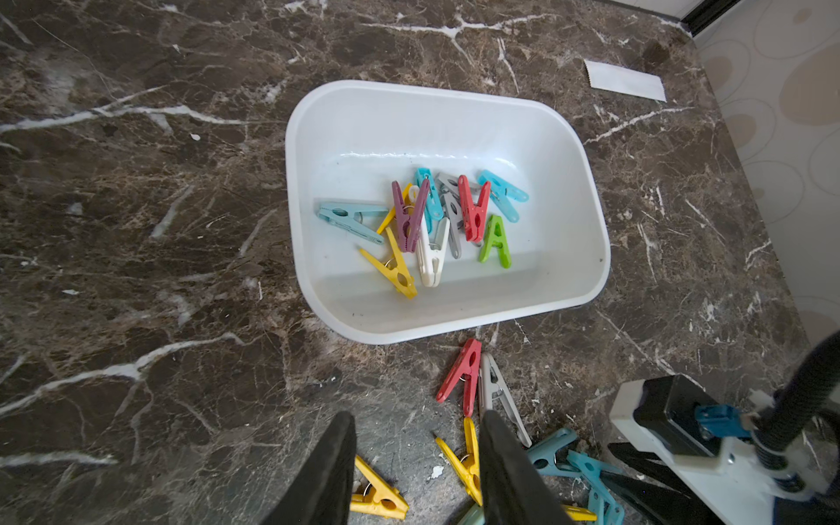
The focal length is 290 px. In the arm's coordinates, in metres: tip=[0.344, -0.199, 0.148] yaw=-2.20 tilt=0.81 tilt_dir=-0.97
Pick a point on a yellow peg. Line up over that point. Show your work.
Yellow peg: pixel (465, 467)
Going straight down, the gripper lands at: (355, 386)
Gap right in the image ≈ 0.086 m
Gap up in the image ≈ -0.056 m
Image right, in the arm's axes = (cos(yaw), sin(yaw)) = (cos(-2.20), sin(-2.20)) = (-0.589, -0.808)
Image up, in the arm's axes = (-sin(yaw), cos(yaw)) = (0.808, -0.589)
Move = gap right × image right + gap up × image up = 0.086 × (-0.589, -0.808) + (-0.056) × (0.808, -0.589) = (-0.096, -0.037) m
Goal = tip + move = (0.344, -0.199) + (-0.096, -0.037) = (0.248, -0.236) m
Distance to move = √((-0.096)² + (-0.037)²) = 0.103 m
Already lined up (within 0.02 m)? 0.103 ≥ 0.02, so no
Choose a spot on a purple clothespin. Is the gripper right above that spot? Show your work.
Purple clothespin: pixel (407, 221)
Going straight down, the gripper lands at: (355, 386)
Gap right in the image ≈ 0.029 m
Gap up in the image ≈ 0.115 m
Image right, in the arm's axes = (cos(yaw), sin(yaw)) = (cos(-2.20), sin(-2.20)) = (-0.589, -0.808)
Image up, in the arm's axes = (-sin(yaw), cos(yaw)) = (0.808, -0.589)
Move = gap right × image right + gap up × image up = 0.029 × (-0.589, -0.808) + 0.115 × (0.808, -0.589) = (0.076, -0.091) m
Goal = tip + move = (0.344, -0.199) + (0.076, -0.091) = (0.420, -0.290) m
Distance to move = √(0.076² + (-0.091)²) = 0.119 m
Lined up (within 0.02 m)? 0.119 ≥ 0.02, so no
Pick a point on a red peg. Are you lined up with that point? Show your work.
Red peg: pixel (468, 362)
Going straight down, the gripper lands at: (355, 386)
Gap right in the image ≈ 0.088 m
Gap up in the image ≈ 0.016 m
Image right, in the arm's axes = (cos(yaw), sin(yaw)) = (cos(-2.20), sin(-2.20)) = (-0.589, -0.808)
Image up, in the arm's axes = (-sin(yaw), cos(yaw)) = (0.808, -0.589)
Move = gap right × image right + gap up × image up = 0.088 × (-0.589, -0.808) + 0.016 × (0.808, -0.589) = (-0.039, -0.081) m
Goal = tip + move = (0.344, -0.199) + (-0.039, -0.081) = (0.305, -0.280) m
Distance to move = √((-0.039)² + (-0.081)²) = 0.090 m
Lined up (within 0.02 m)? 0.090 ≥ 0.02, so no
